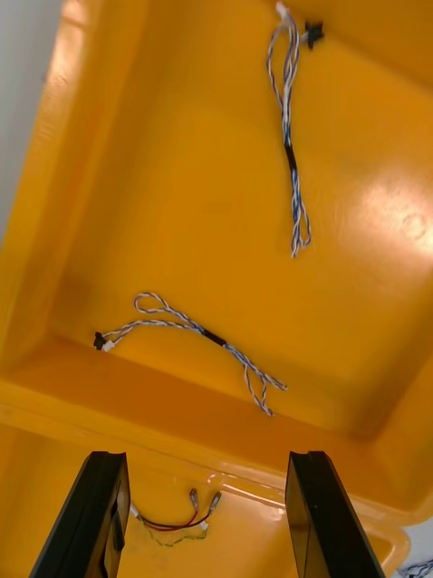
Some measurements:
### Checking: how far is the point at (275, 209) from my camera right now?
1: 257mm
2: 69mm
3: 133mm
1

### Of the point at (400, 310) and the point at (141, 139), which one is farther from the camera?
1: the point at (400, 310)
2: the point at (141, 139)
1

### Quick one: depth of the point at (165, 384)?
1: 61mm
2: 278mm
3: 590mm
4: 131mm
2

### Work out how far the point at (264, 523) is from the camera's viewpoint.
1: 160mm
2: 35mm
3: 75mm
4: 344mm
4

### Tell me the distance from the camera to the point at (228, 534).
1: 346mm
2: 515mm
1

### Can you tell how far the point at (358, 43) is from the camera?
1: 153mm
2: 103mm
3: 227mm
3

